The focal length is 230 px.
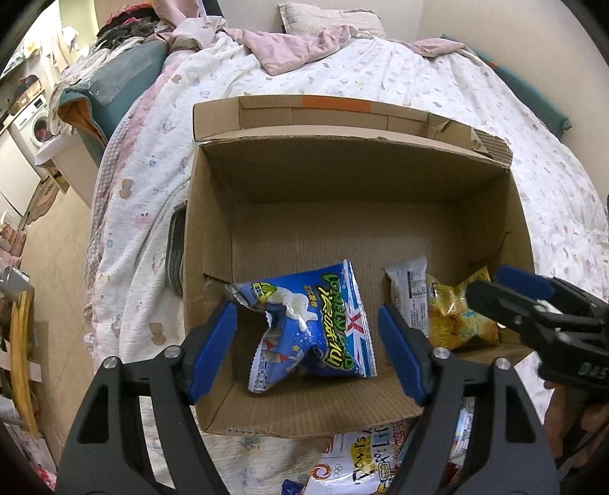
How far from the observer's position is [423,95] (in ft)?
1.48

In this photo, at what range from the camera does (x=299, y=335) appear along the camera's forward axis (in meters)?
0.15

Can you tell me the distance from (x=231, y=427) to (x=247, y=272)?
0.462 feet

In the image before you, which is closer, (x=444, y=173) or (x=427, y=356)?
(x=427, y=356)

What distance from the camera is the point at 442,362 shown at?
0.06 metres

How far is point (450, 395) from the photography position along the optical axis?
0.05 metres

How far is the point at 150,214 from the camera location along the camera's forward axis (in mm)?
252

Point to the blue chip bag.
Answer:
[320, 328]

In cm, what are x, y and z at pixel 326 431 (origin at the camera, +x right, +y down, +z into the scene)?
(1.1, 10.5, 10.0)

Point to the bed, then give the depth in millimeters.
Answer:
(381,69), 506 millimeters

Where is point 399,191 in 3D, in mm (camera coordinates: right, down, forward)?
(94, -53, 220)

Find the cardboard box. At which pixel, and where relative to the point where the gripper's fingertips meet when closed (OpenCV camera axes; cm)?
[213, 244], offset (-6.7, -3.5, 3.2)

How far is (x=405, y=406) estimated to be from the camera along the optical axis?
116 millimetres

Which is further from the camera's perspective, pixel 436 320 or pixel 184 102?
pixel 184 102

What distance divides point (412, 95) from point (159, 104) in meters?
0.55

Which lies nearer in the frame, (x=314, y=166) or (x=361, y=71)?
(x=314, y=166)

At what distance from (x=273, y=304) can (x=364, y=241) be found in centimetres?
11.8

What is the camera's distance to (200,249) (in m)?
0.14

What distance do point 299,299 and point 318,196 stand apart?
109 mm

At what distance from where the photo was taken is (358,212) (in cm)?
23.9
